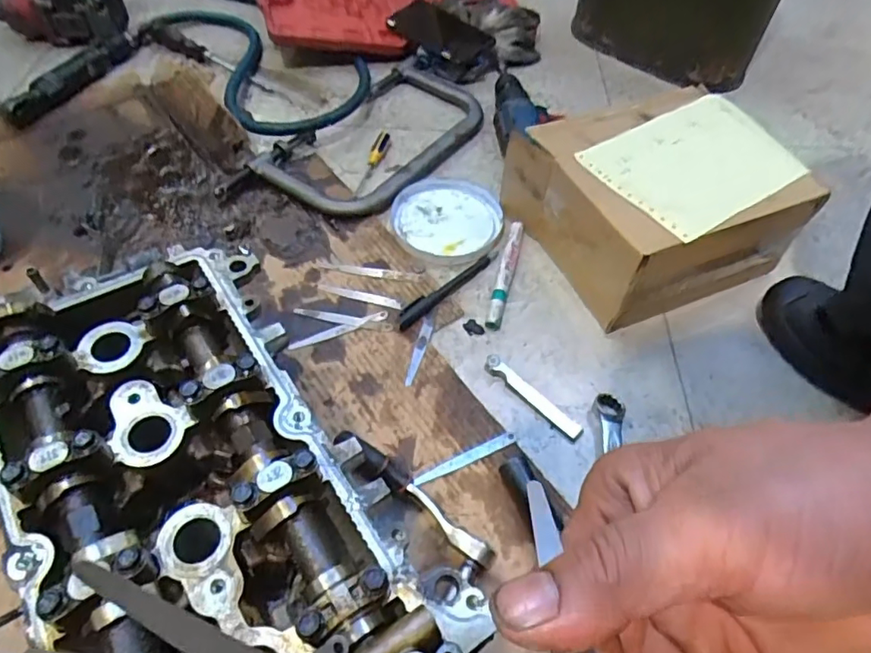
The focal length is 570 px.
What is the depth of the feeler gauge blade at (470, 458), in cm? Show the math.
Edges: (414, 483), (513, 435)
True size across the line of sight ≈ 9.1 cm
Apparent size = sqrt((513 - 414)^2 + (483 - 435)^2) = 110 px
Depth = focal length * true size / apparent size = 570 * 9.1 / 110 = 47.2 cm
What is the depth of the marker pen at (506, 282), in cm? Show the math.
Edges: (519, 222), (491, 329)
True size across the line of sight ≈ 11.3 cm
Apparent size = sqrt((519 - 491)^2 + (329 - 222)^2) = 111 px
Depth = focal length * true size / apparent size = 570 * 11.3 / 111 = 58.0 cm
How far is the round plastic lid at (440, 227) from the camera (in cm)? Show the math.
Edges: (390, 221), (504, 221)
True size across the line of sight ≈ 12.7 cm
Apparent size = 504 - 390 = 114 px
Depth = focal length * true size / apparent size = 570 * 12.7 / 114 = 63.5 cm
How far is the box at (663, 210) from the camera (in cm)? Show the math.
Edges: (501, 187), (827, 198)
True size across the line of sight ≈ 33.7 cm
Apparent size = sqrt((827 - 501)^2 + (198 - 187)^2) = 326 px
Depth = focal length * true size / apparent size = 570 * 33.7 / 326 = 58.9 cm
